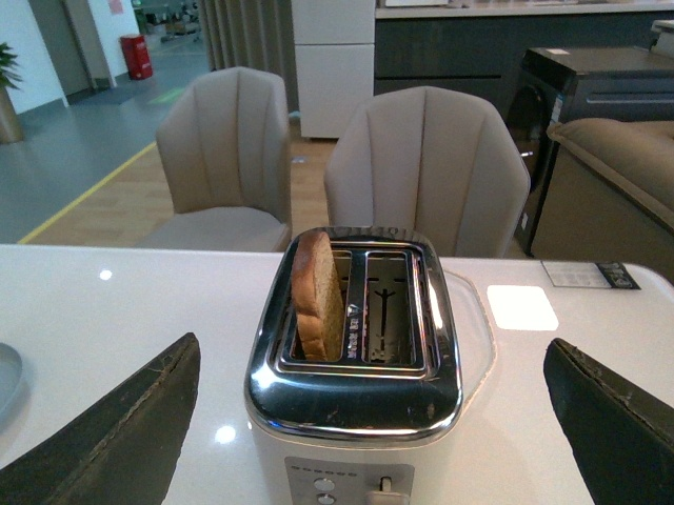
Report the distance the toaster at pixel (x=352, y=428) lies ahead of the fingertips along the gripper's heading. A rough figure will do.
approximately 10 cm

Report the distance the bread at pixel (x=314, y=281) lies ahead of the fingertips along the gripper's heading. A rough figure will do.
approximately 20 cm

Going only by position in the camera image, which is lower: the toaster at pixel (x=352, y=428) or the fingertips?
the toaster at pixel (x=352, y=428)

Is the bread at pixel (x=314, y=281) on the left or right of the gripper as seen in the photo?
left

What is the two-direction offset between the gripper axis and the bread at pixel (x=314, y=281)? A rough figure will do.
left 3 cm and down 11 cm

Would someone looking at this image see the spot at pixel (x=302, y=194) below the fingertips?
no

